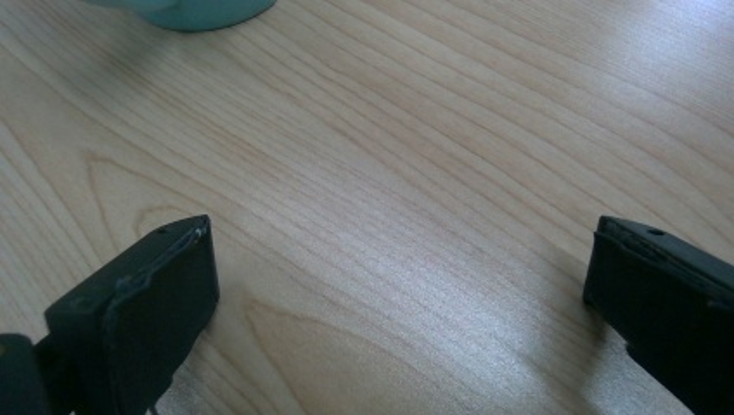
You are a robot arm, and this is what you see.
<question>How far away from the viewer does the spot at column 289, row 239 sit?</question>
<answer>Roughly 103 mm</answer>
<question>Would you say the spot at column 348, row 175 is behind the spot at column 497, row 346, depth-wise, from the camera's view?</question>
<answer>Yep</answer>
<question>Does the spot at column 665, row 346 or the spot at column 409, row 312 sit farther from the camera?</question>
<answer>The spot at column 409, row 312</answer>
<question>The spot at column 187, row 334 and the spot at column 71, row 223: which one is nearer to the camera?</question>
<answer>The spot at column 187, row 334</answer>
